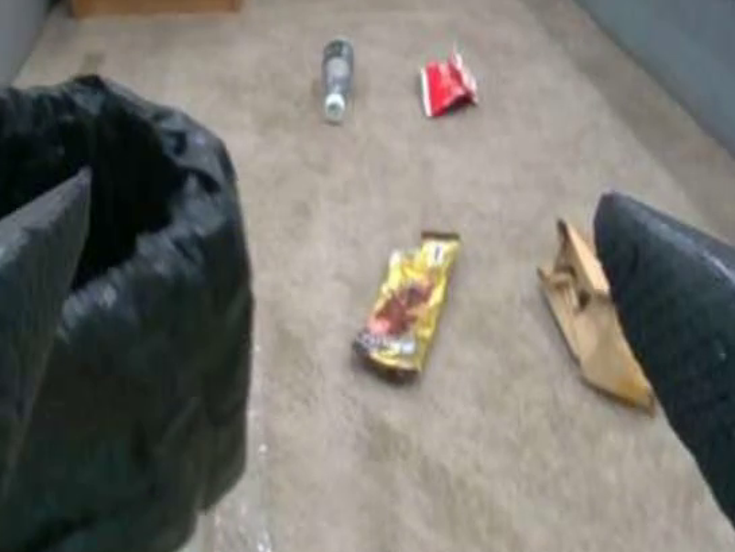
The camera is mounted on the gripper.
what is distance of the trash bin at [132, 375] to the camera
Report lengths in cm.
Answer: Measured from the camera, the trash bin at [132, 375] is 33.2 cm away.
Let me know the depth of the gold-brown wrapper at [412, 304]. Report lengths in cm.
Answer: The z-distance from the camera to the gold-brown wrapper at [412, 304] is 76.2 cm.
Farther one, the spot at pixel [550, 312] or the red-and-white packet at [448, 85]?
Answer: As for the spot at pixel [550, 312] and the red-and-white packet at [448, 85], the farther away is the red-and-white packet at [448, 85].
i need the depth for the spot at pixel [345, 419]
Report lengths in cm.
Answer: Relative to the camera, the spot at pixel [345, 419] sits at a depth of 65.3 cm.
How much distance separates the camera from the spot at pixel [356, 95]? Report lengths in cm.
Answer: The camera is separated from the spot at pixel [356, 95] by 118.7 cm.
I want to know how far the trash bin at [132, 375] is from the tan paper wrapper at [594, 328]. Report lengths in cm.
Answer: The trash bin at [132, 375] and the tan paper wrapper at [594, 328] are 51.5 cm apart.
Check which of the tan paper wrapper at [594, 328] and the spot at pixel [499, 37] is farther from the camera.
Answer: Of the tan paper wrapper at [594, 328] and the spot at pixel [499, 37], the one farther from the camera is the spot at pixel [499, 37].
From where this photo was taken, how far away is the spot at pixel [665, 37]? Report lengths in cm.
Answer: The range from the camera to the spot at pixel [665, 37] is 121.4 cm.
